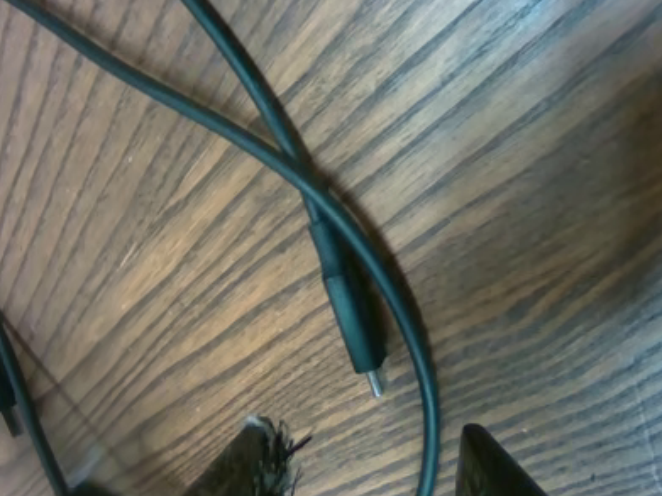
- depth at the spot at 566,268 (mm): 104
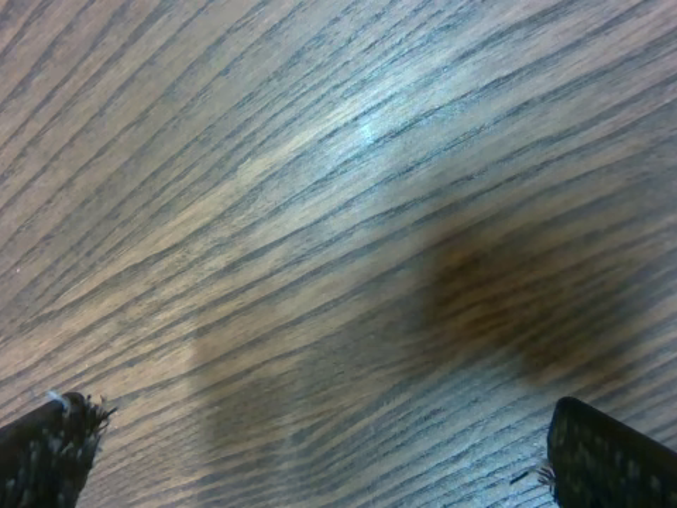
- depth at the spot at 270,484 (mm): 137
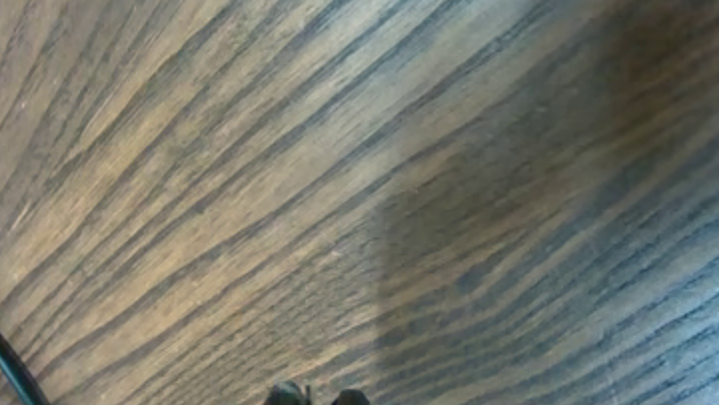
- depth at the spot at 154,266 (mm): 147
